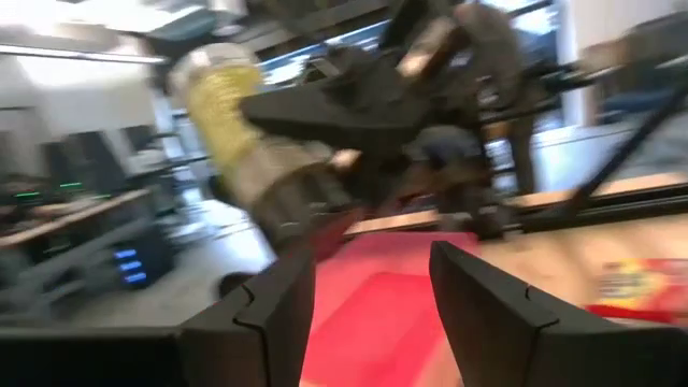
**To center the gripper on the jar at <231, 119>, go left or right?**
Left.

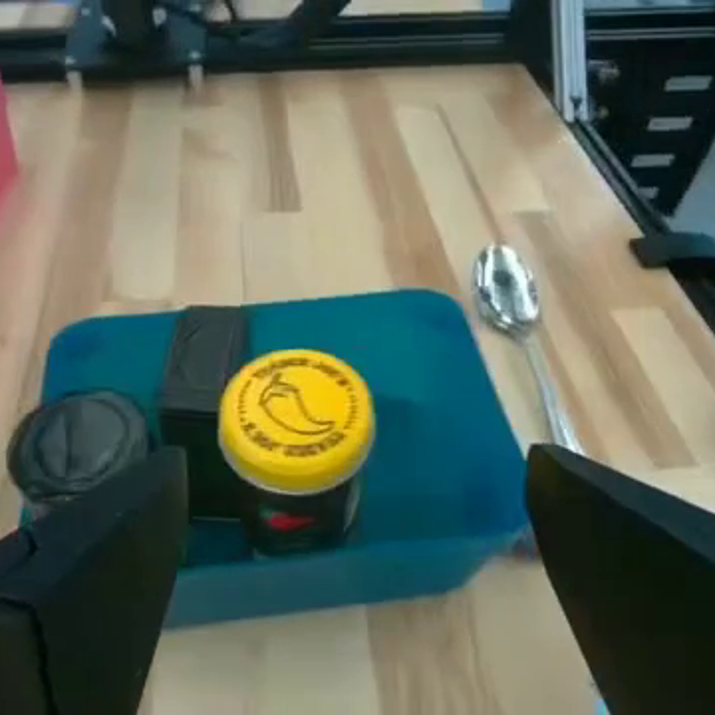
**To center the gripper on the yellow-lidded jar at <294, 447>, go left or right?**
Left.

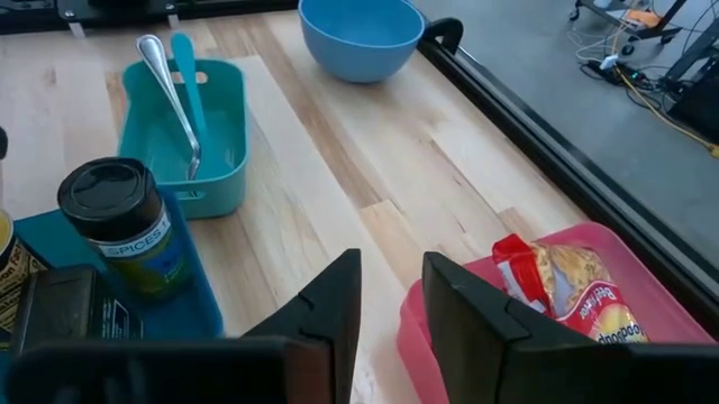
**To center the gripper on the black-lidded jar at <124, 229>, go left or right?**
Left.

